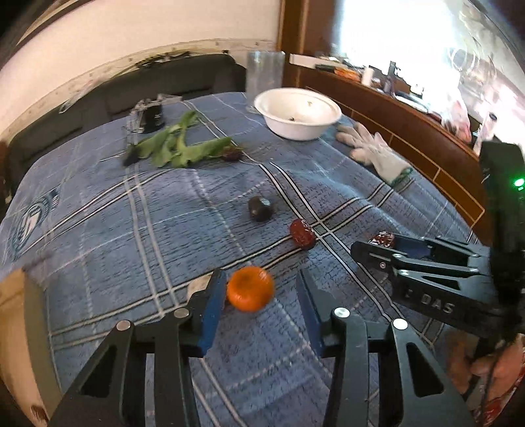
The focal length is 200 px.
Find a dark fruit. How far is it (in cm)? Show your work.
Position in the image: (301, 232)
Edges: (294, 221), (312, 248)
Apparent size = √((312 - 294)² + (248 - 221)²) = 32 px
Real size ≈ 2.9 cm
Distance = focal length × real size / apparent size = 200 × 2.9 / 32 = 18.1 cm
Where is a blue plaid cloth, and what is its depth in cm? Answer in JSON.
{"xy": [114, 242], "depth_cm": 16.2}
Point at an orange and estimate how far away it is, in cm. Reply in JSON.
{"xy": [250, 286], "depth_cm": 13.0}
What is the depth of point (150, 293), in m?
0.139
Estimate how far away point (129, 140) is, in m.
0.311
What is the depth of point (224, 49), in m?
0.984
